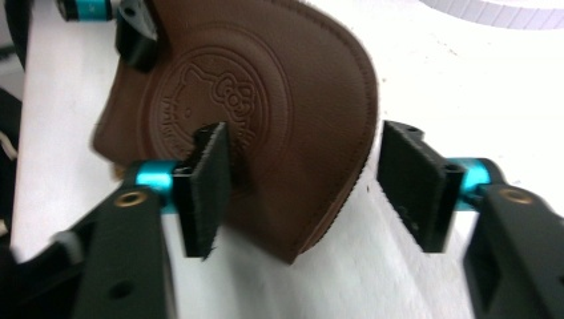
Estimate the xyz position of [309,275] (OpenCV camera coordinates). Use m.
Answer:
(0.011, 0.047, 0.116)

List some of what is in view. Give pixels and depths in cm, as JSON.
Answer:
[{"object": "round emblem", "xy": [213, 100], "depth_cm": 12.2}]

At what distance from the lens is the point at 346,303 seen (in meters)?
0.110

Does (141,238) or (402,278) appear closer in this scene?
(141,238)

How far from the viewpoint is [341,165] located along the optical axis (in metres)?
0.107

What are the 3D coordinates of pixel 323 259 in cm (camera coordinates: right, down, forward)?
(1.7, 4.2, 11.9)

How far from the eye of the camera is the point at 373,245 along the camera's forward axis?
0.398 ft

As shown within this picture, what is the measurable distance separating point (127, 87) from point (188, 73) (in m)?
0.032

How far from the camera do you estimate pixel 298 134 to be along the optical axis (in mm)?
111

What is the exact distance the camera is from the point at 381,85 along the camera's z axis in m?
0.171

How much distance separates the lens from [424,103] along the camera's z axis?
0.535 feet

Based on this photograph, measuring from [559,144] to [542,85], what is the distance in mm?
43

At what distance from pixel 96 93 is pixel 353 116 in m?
0.160

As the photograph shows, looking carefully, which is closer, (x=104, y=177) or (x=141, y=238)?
(x=141, y=238)

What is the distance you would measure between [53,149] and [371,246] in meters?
0.170

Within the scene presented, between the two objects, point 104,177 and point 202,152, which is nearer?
point 202,152

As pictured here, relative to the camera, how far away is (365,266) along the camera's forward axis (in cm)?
11.7

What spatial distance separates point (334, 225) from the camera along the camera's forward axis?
0.127 m
